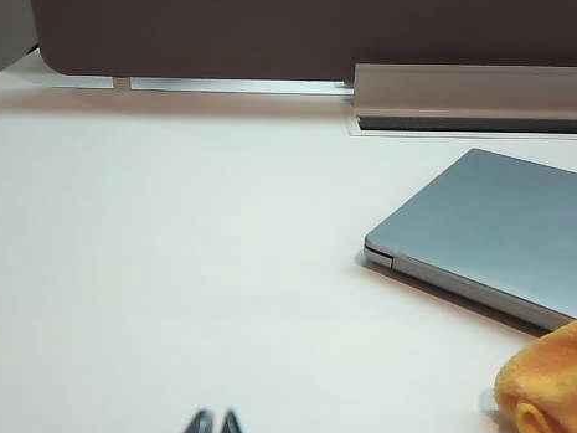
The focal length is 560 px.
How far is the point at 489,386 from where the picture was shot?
0.32 meters

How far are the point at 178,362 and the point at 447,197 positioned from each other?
0.861ft

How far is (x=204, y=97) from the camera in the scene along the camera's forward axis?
0.77 meters

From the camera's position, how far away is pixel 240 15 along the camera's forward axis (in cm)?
71.6

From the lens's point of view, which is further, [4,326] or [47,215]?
[47,215]

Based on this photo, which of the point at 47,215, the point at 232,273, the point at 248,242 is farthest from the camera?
the point at 47,215

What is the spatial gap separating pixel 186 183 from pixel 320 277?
0.623 ft

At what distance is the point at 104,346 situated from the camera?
337mm

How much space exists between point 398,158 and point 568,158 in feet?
0.59

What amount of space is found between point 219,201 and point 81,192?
127 mm

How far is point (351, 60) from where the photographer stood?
2.445 feet

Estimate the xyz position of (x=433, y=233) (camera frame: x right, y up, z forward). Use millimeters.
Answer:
(107, -13, 419)

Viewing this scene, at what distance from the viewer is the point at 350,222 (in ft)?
1.56

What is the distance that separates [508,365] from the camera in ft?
0.97

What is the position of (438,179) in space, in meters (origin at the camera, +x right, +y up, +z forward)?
(0.132, 0.033, 0.502)

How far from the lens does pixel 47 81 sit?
807 mm

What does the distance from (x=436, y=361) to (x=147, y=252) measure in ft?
0.73

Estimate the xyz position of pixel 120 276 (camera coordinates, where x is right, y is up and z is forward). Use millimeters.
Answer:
(-119, -42, 399)

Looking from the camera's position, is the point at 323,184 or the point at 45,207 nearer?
the point at 45,207

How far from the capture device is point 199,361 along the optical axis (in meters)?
0.33

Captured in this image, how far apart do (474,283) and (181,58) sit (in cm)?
52.8

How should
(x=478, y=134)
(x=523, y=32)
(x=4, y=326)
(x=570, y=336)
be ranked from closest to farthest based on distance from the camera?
(x=570, y=336)
(x=4, y=326)
(x=478, y=134)
(x=523, y=32)

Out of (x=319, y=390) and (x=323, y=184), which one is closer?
(x=319, y=390)
